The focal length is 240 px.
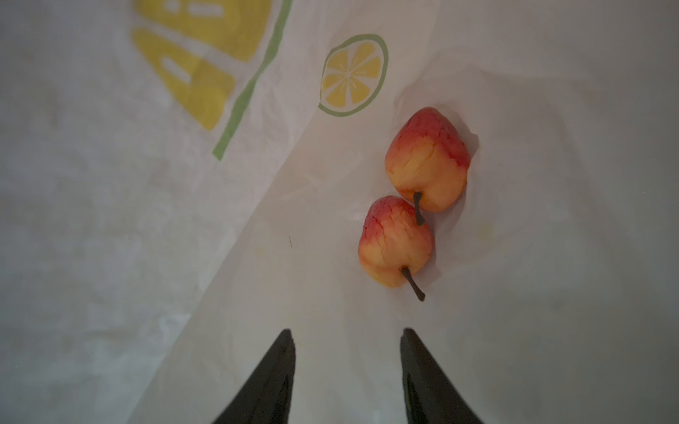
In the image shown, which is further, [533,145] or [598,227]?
[533,145]

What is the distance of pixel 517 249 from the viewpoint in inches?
5.33

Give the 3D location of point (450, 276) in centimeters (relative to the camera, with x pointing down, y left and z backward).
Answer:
(4.4, -7.0, -15.8)

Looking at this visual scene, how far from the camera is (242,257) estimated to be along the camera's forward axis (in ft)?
1.307

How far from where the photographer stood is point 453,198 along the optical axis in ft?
0.547

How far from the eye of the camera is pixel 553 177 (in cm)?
13.4

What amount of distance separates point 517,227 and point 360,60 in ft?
0.980

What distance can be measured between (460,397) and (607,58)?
18.5 cm

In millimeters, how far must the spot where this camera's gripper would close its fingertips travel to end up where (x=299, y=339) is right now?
174

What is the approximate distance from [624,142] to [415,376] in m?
0.147

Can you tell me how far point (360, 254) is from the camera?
18.3cm

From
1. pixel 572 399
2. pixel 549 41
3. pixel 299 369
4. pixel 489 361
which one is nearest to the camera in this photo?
pixel 572 399

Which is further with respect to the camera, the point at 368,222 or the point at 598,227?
the point at 368,222

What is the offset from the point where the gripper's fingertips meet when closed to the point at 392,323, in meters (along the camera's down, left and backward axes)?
(0.031, -0.036, -0.082)

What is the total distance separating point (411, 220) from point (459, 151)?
0.056m

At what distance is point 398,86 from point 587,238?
20.5cm

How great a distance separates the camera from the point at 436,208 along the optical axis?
173 mm

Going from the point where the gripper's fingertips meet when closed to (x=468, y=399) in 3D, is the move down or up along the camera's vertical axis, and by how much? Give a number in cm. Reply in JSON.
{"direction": "down", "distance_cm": 4.9}

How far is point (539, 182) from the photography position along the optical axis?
0.138m

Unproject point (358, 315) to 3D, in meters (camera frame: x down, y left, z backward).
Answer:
(0.086, -0.011, -0.200)

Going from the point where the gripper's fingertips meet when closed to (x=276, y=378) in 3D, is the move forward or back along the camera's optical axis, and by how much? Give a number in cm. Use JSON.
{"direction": "back", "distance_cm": 2.3}

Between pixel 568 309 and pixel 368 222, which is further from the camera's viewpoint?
pixel 368 222

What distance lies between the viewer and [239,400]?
0.061m

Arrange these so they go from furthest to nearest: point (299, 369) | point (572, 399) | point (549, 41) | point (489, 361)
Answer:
point (299, 369) → point (549, 41) → point (489, 361) → point (572, 399)

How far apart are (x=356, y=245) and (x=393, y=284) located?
6.1cm

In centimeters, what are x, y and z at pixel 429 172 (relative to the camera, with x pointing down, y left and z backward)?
(-2.2, -5.7, -16.2)

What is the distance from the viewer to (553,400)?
0.108 m
